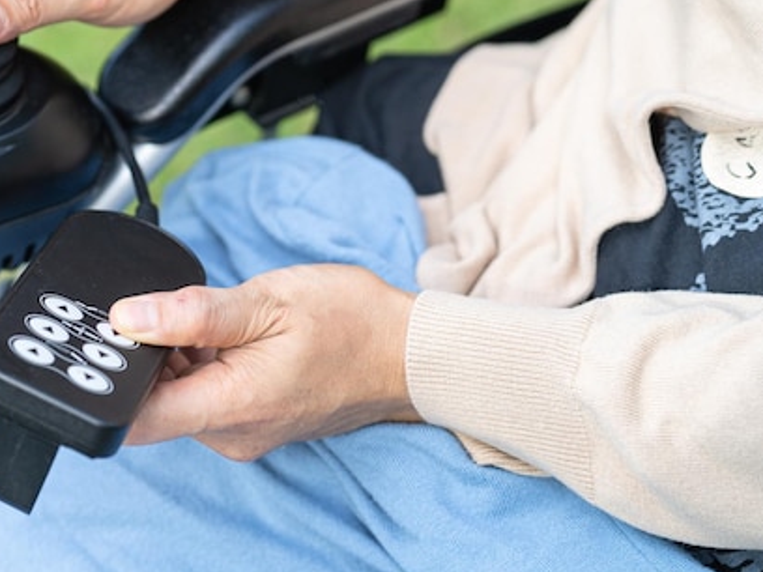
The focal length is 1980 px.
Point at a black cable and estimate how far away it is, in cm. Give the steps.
Location: (129, 159)
Opposite edges: (94, 92), (156, 223)
Apparent size = √((156 - 94)² + (223 - 92)²) = 145 px
True size ≈ 6.1 cm
Distance = focal length × true size / apparent size = 1980 × 6.1 / 145 = 83.3 cm
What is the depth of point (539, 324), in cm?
76.7
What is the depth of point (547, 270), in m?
0.813
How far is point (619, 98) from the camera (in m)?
0.815
